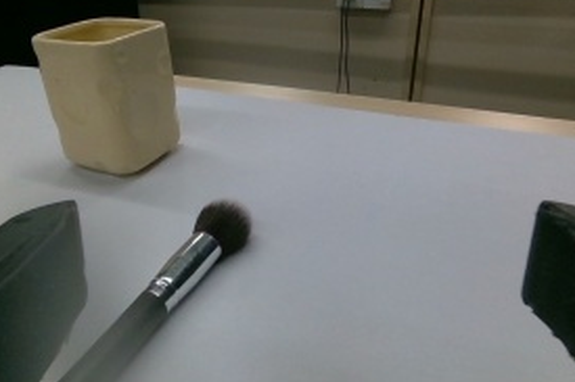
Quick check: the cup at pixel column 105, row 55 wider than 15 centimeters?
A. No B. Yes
A
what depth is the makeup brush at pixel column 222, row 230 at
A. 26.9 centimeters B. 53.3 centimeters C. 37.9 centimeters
A
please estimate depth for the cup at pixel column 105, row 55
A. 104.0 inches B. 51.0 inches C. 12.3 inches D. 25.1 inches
C
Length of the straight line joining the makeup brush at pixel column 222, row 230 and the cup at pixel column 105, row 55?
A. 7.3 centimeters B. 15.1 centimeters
B
